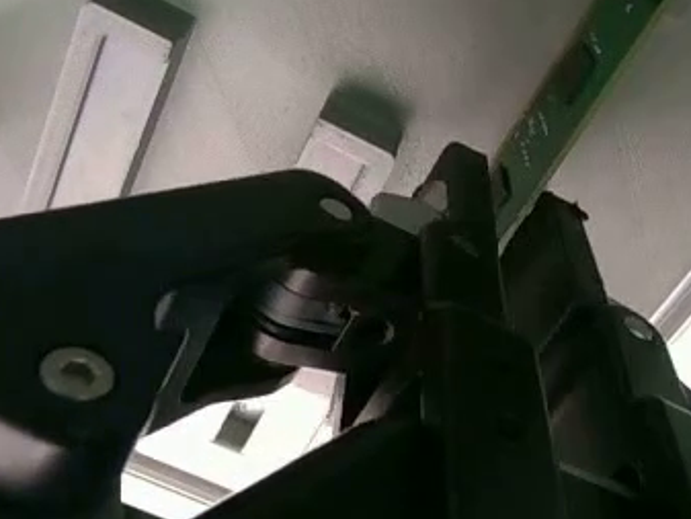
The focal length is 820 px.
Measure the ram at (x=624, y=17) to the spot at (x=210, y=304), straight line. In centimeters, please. 9 cm
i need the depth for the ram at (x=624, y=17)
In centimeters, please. 14 cm
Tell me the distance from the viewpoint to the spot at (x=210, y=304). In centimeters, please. 10 cm
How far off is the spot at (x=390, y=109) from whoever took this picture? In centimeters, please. 17 cm
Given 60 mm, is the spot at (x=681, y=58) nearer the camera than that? No
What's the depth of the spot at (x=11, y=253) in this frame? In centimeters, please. 8 cm
